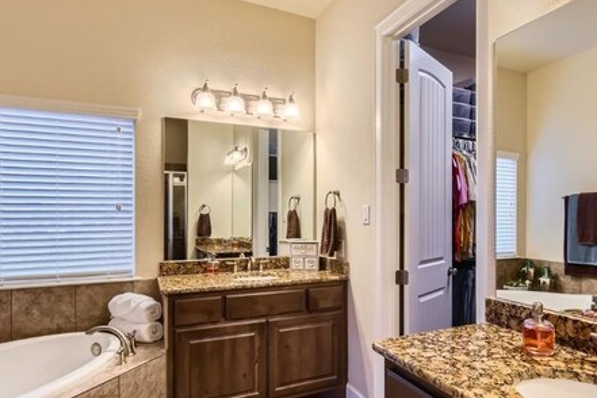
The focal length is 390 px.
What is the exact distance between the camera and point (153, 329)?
2303mm

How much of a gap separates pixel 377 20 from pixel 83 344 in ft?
8.54

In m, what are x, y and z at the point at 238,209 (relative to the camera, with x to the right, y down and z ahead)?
(-0.44, 0.08, 2.96)

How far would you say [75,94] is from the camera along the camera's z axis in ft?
8.56

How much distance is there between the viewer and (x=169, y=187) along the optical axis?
9.10ft

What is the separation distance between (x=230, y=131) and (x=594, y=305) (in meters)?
2.43

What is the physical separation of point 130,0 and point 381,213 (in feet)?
7.17

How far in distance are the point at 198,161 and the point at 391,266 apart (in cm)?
154

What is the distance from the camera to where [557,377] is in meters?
1.01

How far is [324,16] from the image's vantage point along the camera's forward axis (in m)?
3.10

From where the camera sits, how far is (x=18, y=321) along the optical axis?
2.38m

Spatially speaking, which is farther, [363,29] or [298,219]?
[298,219]

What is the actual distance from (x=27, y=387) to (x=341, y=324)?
6.13ft

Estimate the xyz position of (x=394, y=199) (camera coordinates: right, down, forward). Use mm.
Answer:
(566, 7, 2268)

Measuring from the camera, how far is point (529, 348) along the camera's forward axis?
3.75 feet

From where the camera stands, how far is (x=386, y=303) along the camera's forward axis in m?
2.25

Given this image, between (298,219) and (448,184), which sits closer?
(448,184)

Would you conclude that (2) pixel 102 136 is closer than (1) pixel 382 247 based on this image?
No

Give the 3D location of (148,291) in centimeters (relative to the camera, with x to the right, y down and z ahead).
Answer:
(-101, 63, 269)

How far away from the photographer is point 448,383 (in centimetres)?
95

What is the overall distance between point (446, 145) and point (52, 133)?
2519 millimetres
